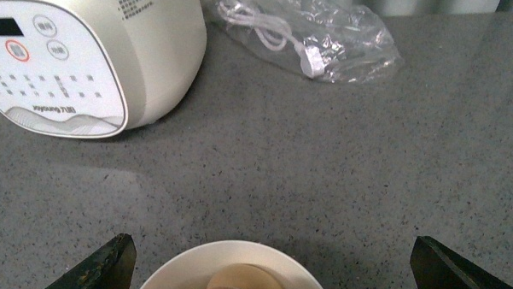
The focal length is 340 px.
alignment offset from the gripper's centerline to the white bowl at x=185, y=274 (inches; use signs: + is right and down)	-1.7, 3.6
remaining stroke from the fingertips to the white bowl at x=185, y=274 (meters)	0.072
